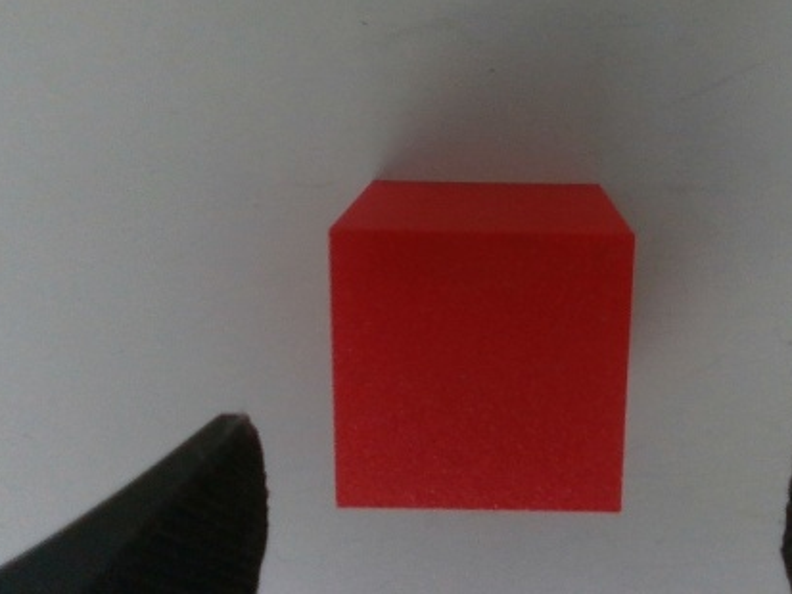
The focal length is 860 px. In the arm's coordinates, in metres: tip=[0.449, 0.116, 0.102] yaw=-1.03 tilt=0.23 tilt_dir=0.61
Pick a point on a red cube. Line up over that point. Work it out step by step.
Red cube: at (482, 269)
Going straight down, the gripper lands at: (516, 432)
Gap right in the image ≈ -0.005 m
Gap up in the image ≈ 0.028 m
Image right, in the arm's axes = (cos(yaw), sin(yaw)) = (cos(-1.03), sin(-1.03)) = (0.515, -0.857)
Image up, in the arm's axes = (-sin(yaw), cos(yaw)) = (0.857, 0.515)
Move = gap right · image right + gap up · image up = -0.005 · (0.515, -0.857) + 0.028 · (0.857, 0.515) = (0.021, 0.019) m
New position = tip + move = (0.449, 0.116) + (0.021, 0.019) = (0.470, 0.135) m
Distance to move = √(0.021² + 0.019²) = 0.028 m
Lined up already (within 0.02 m)? 0.028 ≥ 0.02, so no
